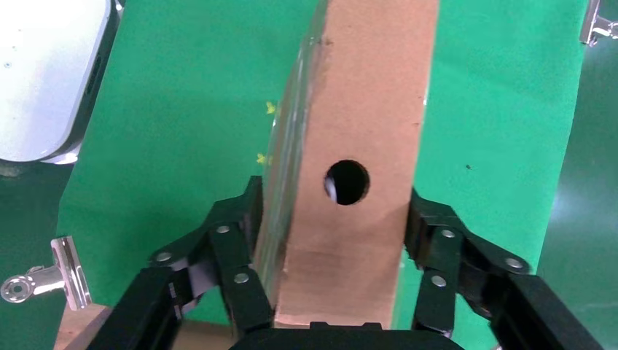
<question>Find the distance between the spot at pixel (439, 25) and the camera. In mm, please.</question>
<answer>406 millimetres</answer>
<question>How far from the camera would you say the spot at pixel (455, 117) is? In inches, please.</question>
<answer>16.1 inches</answer>
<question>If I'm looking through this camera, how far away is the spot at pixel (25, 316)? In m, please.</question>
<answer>0.342 metres</answer>
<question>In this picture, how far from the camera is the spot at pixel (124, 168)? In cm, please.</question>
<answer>34.7 centimetres</answer>
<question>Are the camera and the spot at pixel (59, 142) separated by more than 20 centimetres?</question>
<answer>Yes</answer>
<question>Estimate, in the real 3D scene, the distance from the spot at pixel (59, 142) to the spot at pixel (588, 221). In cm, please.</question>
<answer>66.5 centimetres</answer>
